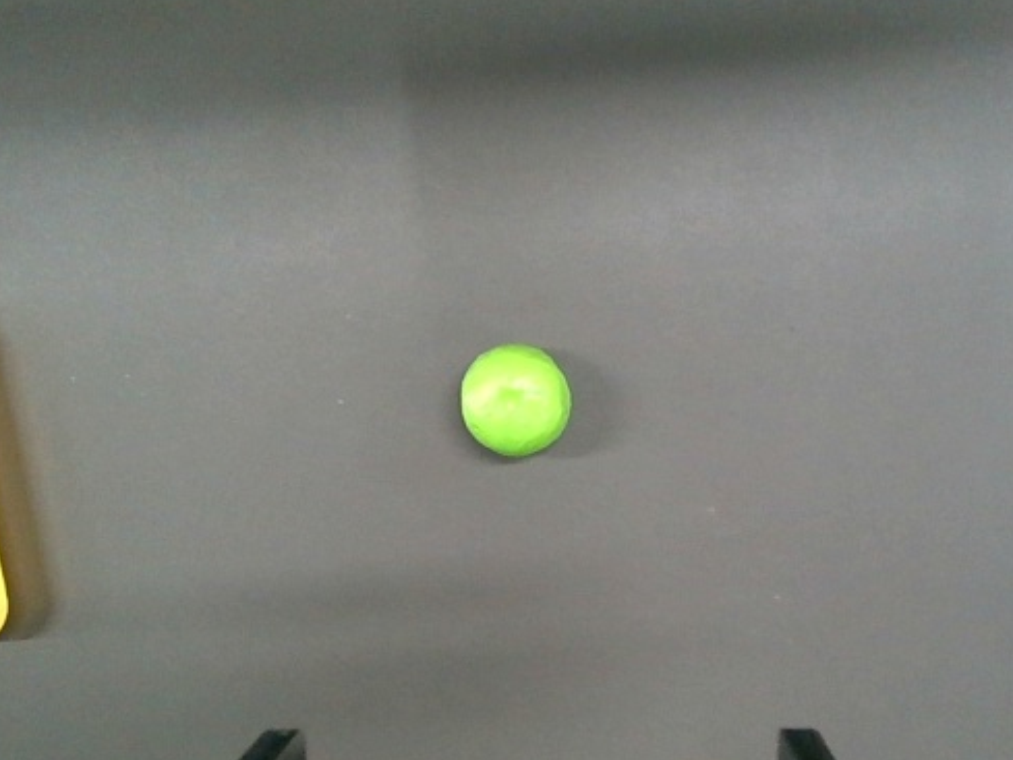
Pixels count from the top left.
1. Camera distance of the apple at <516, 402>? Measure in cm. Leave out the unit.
53
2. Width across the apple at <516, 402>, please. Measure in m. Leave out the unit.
0.07
